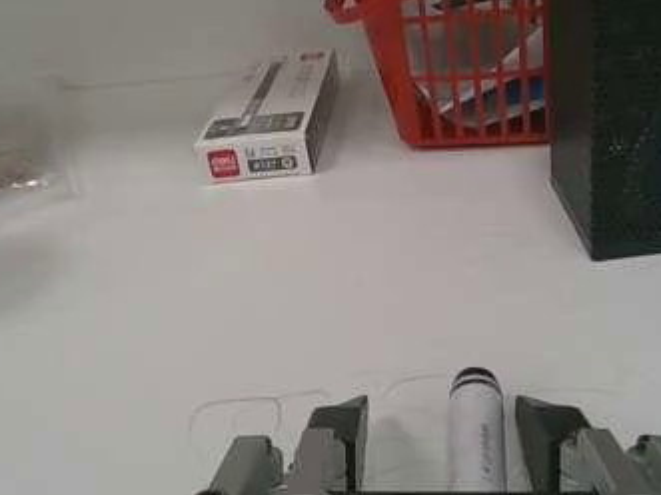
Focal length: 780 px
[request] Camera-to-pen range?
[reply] 8.2 inches.
